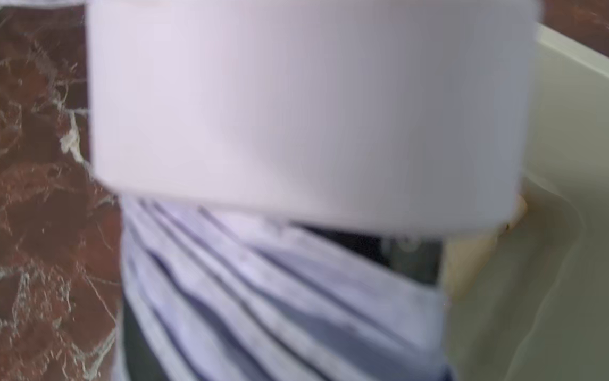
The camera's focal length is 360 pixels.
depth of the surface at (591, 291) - 246 millimetres.
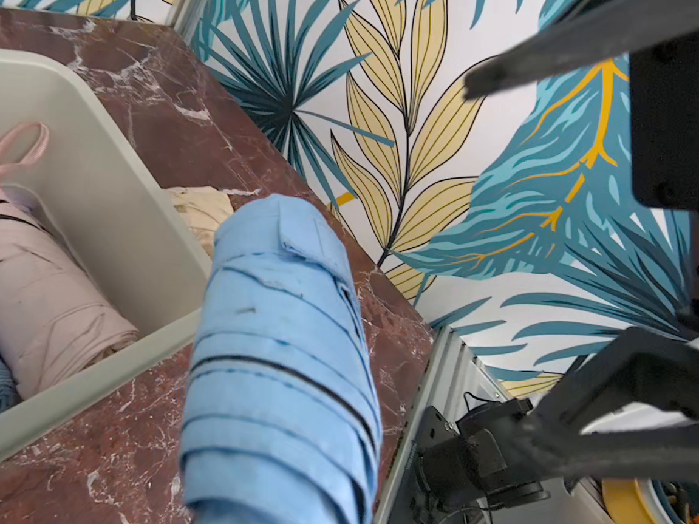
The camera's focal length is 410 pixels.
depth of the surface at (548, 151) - 639 millimetres.
